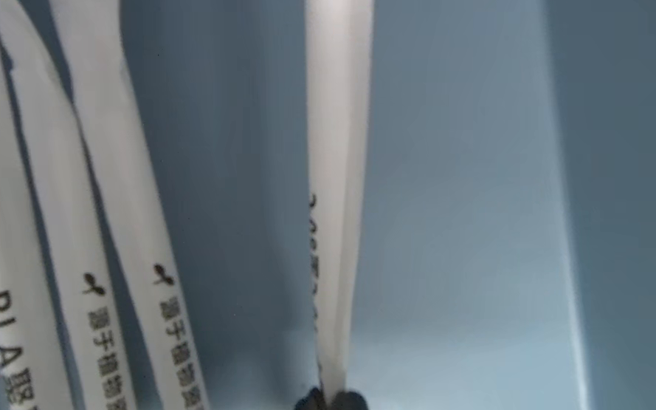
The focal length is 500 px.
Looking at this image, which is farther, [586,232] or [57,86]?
[586,232]

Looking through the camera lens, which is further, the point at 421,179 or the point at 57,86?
the point at 421,179

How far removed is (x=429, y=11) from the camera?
0.114 meters

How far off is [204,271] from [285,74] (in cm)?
4.5

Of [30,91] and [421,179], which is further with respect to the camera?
[421,179]

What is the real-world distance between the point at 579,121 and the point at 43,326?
0.424 ft

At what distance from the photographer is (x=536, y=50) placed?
0.120 metres

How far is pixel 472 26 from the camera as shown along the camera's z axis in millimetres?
116

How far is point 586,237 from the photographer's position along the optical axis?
0.129m

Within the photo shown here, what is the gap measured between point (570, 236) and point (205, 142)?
0.094 meters

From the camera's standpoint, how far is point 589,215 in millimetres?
127

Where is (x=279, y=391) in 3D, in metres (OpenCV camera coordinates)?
(-0.012, 0.039, 0.122)

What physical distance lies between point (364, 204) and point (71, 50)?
0.070 meters

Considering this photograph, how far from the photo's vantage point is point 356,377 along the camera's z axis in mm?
125

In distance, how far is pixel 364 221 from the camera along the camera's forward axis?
0.390 feet

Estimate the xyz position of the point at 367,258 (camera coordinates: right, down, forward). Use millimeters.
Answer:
(9, 11, 121)

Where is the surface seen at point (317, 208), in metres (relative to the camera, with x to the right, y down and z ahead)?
(-0.002, 0.000, 0.096)

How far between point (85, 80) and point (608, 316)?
13.3 cm

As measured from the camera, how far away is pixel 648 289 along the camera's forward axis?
0.118 meters

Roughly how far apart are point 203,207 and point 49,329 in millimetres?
38

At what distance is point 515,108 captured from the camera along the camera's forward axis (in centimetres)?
12.2
